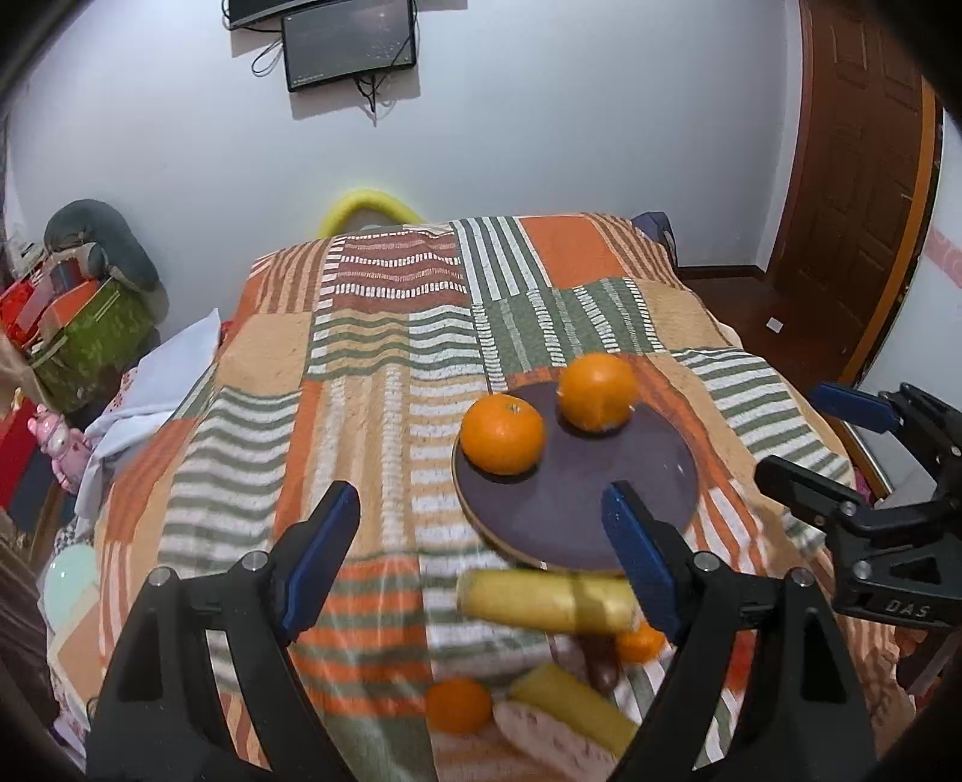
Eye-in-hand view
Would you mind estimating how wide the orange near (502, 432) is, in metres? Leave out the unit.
0.061

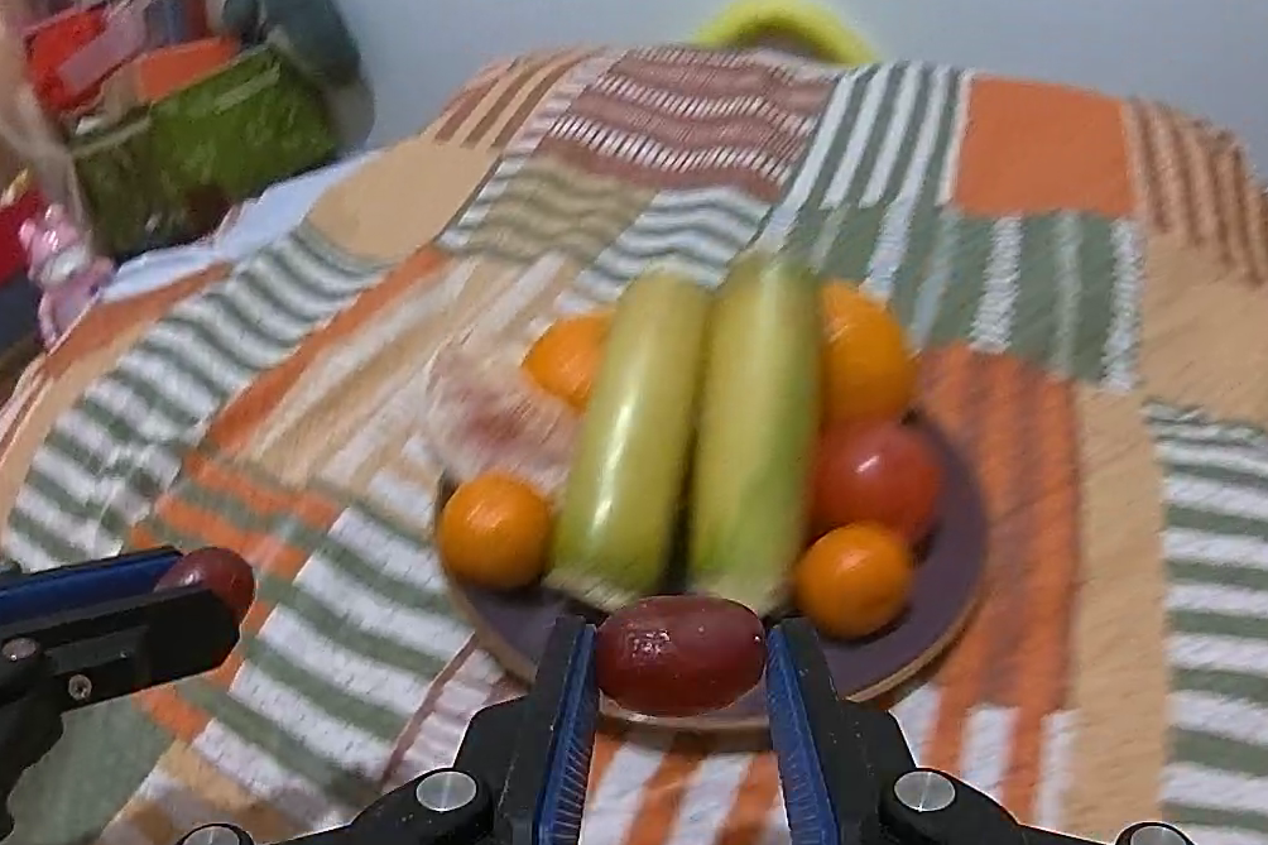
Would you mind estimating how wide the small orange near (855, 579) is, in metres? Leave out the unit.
0.035

